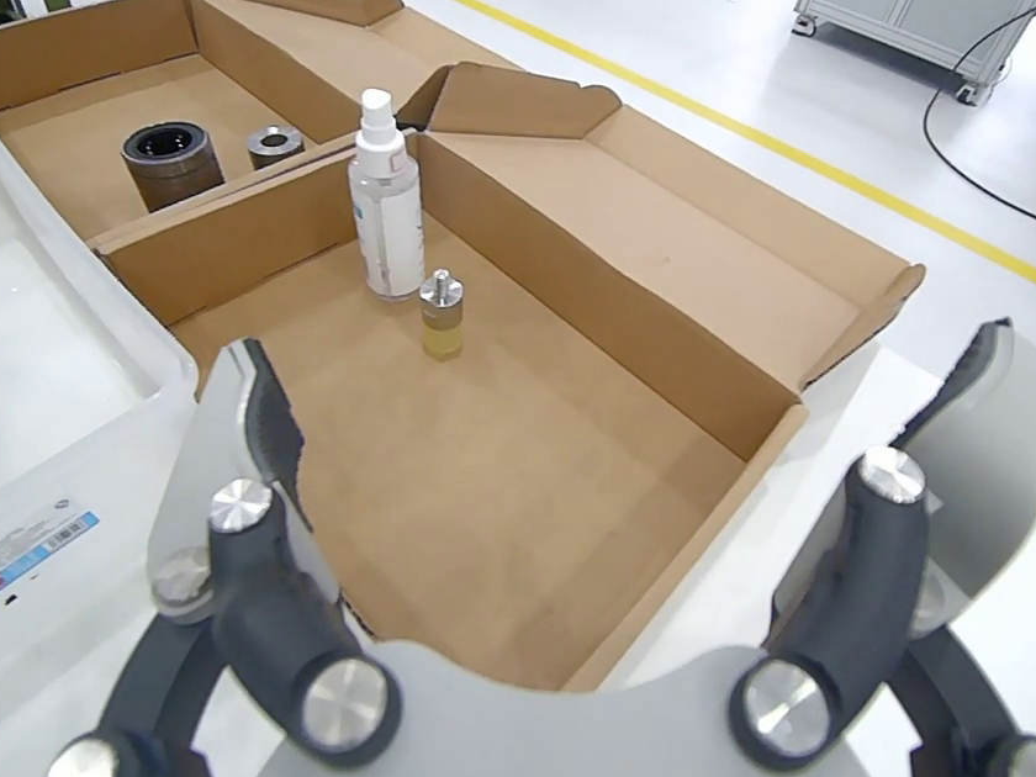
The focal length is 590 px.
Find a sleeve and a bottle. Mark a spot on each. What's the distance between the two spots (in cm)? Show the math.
Sleeve: pixel (173, 167), depth ≈ 36.9 cm
Bottle: pixel (385, 218), depth ≈ 35.9 cm
Offset across the image ≈ 14.6 cm
Depth offset = 36.9 - 35.9 = 1.0 cm
Distance = √(offset across the image² + depth offset²) = √(14.6² + 1.0²) = 14.6 cm
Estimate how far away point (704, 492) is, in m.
0.34
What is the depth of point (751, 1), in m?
3.06
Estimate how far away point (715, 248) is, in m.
0.46
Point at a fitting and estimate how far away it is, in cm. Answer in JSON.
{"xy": [440, 316], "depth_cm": 35.6}
